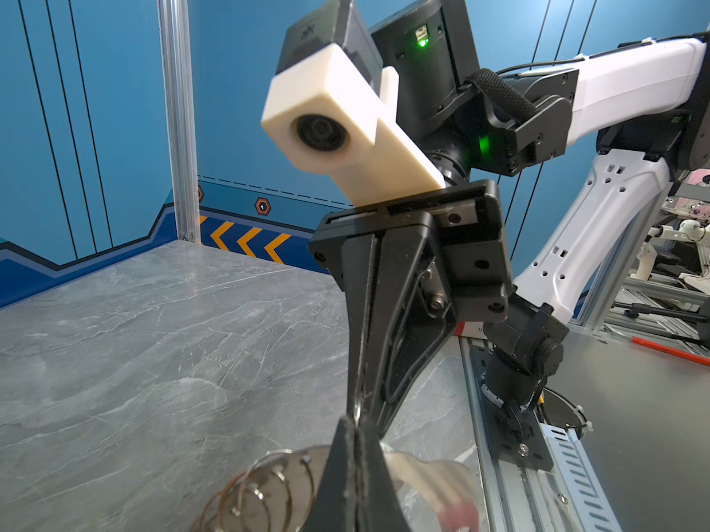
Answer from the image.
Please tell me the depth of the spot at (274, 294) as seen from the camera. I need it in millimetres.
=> ~600 millimetres
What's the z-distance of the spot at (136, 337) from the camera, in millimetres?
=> ~445 millimetres
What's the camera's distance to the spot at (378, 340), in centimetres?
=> ~12.4 centimetres
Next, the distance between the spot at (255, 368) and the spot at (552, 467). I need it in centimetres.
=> ~38.6 centimetres
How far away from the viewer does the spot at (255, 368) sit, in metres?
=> ~0.422 metres
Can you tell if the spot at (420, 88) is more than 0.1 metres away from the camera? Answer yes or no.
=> yes
